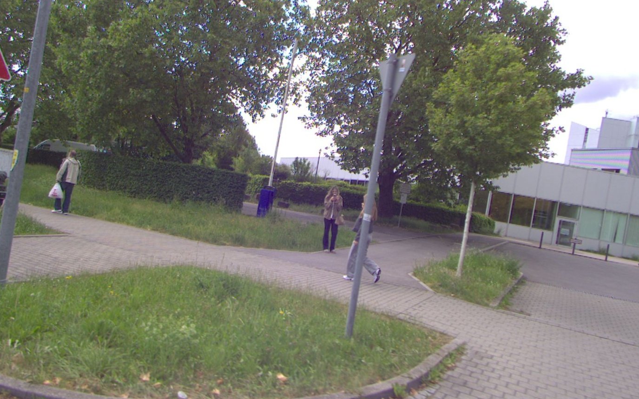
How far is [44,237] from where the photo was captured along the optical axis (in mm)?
8630

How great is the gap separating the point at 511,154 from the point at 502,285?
2742mm

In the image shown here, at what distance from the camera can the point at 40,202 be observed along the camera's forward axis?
1468 cm

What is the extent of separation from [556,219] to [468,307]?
3143cm

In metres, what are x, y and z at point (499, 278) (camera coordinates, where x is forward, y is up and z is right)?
(10.35, -1.68, 3.97)

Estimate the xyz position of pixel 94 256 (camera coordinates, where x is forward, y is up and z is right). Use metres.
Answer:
(7.48, -0.91, -3.77)

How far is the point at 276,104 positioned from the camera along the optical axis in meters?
27.8

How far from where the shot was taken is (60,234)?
9.23m

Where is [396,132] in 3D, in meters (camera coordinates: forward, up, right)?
(20.48, 2.85, 3.38)

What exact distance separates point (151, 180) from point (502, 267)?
43.3 ft

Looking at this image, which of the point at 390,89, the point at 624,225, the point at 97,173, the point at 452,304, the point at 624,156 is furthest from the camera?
the point at 624,156

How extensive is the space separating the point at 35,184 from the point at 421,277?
15652 mm

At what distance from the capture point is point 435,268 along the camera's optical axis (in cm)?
1003

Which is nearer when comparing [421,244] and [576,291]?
[576,291]

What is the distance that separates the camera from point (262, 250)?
36.4ft

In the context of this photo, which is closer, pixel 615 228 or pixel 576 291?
pixel 576 291

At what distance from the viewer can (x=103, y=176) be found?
18981mm

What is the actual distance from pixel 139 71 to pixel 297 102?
11760 millimetres

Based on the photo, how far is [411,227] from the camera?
2294 centimetres

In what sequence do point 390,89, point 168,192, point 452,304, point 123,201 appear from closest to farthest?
point 390,89 → point 452,304 → point 123,201 → point 168,192

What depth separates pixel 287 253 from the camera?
10986 millimetres

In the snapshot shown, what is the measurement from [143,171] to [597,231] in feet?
108

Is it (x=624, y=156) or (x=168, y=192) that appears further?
(x=624, y=156)
